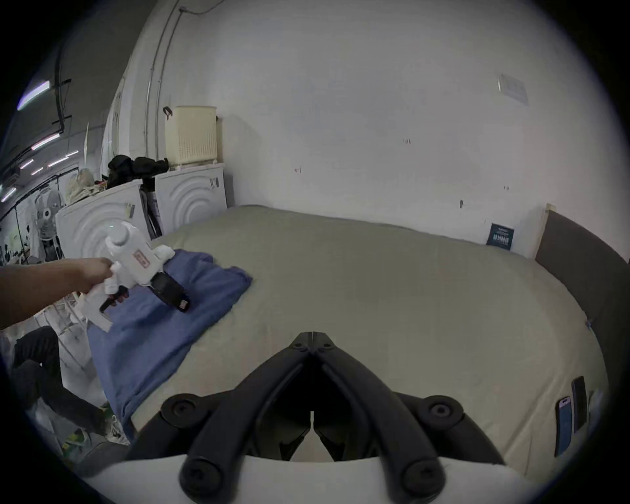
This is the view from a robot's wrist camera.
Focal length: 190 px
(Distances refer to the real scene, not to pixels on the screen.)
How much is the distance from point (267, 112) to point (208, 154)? 554 millimetres
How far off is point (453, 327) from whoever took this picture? 308 millimetres
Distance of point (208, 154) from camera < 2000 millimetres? yes
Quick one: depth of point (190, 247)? 641 millimetres
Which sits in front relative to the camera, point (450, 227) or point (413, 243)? point (413, 243)
